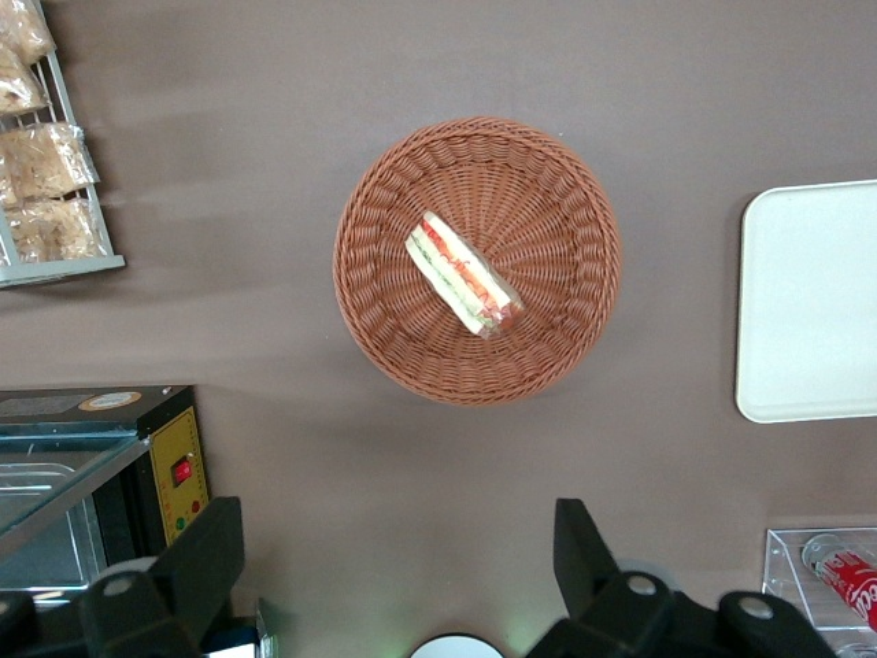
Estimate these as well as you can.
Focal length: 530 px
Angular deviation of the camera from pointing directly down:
12 degrees
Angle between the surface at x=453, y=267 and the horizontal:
43 degrees
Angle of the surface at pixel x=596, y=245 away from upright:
27 degrees
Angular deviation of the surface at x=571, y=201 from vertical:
31 degrees
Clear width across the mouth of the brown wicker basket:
274 millimetres
